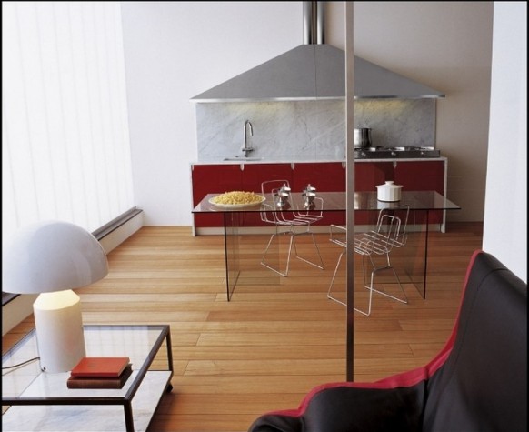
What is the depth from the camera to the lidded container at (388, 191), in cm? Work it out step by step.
Opposite edges: (376, 186), (403, 186)
True span parallel to the image plane ≈ 9.7 cm
Apparent span = 403 − 376 = 27 px
Focal length ≈ 510 px
Distance from the camera = focal length × true span / apparent span = 510 × 9.7 / 27 = 183.2 cm
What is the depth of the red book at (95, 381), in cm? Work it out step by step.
Opposite edges: (67, 387), (132, 372)
True span parallel to the image plane ≈ 20.7 cm
Apparent span = √((132 − 67)² + (387 − 372)²) = 67 px
Distance from the camera = focal length × true span / apparent span = 510 × 20.7 / 67 = 157.6 cm
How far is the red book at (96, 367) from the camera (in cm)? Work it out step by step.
Opposite edges: (73, 367), (126, 367)
True span parallel to the image plane ≈ 17.1 cm
Apparent span = 126 − 73 = 53 px
Distance from the camera = focal length × true span / apparent span = 510 × 17.1 / 53 = 164.5 cm
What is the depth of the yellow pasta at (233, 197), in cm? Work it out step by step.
Opposite edges: (211, 198), (262, 198)
True span parallel to the image plane ≈ 25.7 cm
Apparent span = 262 − 211 = 51 px
Distance from the camera = focal length × true span / apparent span = 510 × 25.7 / 51 = 257.0 cm
